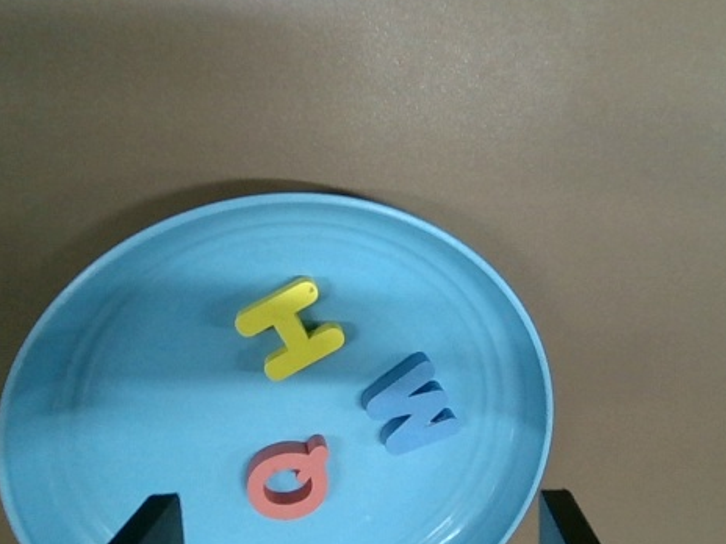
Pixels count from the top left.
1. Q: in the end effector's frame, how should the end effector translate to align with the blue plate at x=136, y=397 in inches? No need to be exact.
3 left, 0 up
